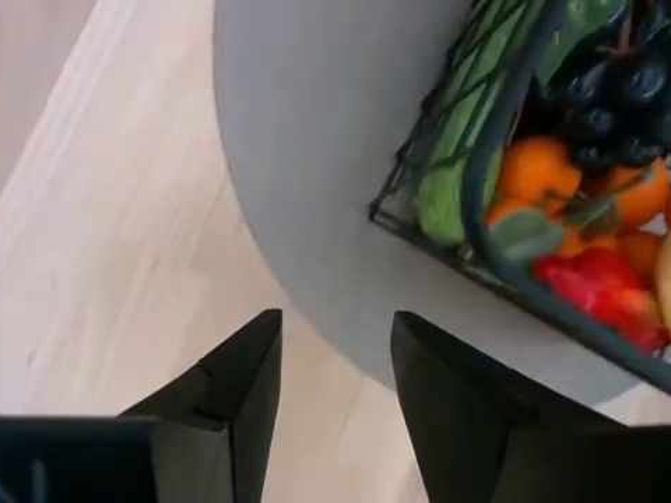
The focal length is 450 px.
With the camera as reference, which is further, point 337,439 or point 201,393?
point 337,439

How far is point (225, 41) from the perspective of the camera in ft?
0.665

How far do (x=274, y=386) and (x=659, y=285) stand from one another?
18.3cm

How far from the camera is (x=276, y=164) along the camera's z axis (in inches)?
8.43

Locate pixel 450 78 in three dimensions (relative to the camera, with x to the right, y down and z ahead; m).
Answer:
(0.053, -0.080, 0.214)

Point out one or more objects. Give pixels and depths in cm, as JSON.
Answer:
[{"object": "disc", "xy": [315, 168], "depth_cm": 22.1}]

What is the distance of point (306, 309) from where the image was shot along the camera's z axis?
0.224 metres

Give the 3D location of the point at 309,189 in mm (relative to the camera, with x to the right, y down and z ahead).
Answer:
(-13, -30, 221)

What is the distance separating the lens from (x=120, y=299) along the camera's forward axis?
0.636 ft

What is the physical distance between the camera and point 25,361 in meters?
0.182

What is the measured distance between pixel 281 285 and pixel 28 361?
0.116 metres

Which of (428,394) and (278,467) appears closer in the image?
(428,394)

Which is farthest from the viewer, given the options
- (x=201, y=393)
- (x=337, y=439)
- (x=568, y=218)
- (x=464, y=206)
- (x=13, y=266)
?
(x=337, y=439)

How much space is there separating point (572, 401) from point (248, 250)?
0.166m

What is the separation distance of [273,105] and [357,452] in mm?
182

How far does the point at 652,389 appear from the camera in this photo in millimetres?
313

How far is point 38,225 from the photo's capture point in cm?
18.1

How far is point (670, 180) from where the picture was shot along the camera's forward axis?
0.792ft
